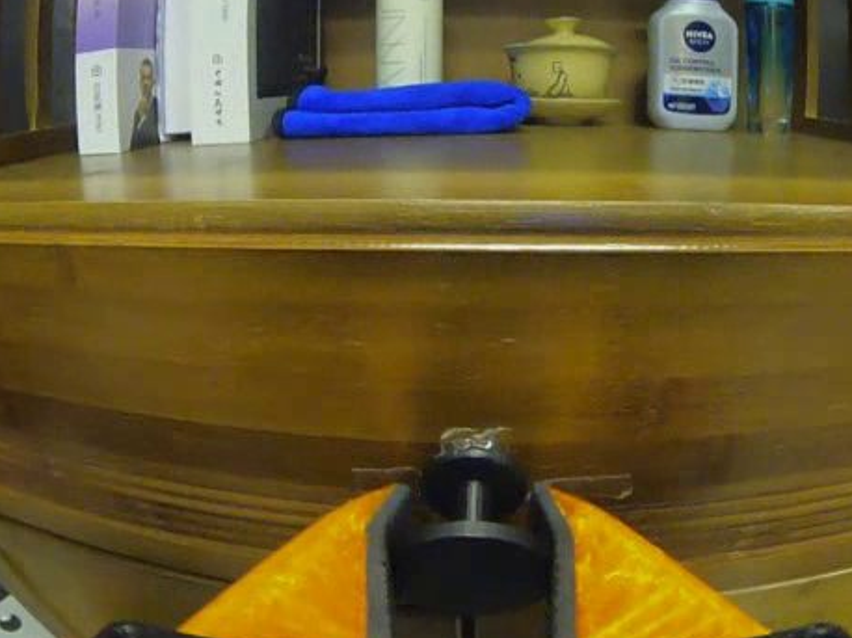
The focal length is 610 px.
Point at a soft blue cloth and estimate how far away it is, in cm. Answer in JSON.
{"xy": [475, 105], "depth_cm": 32.4}
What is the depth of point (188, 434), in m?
0.150
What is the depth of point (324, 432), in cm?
14.8
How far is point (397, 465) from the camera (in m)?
0.150
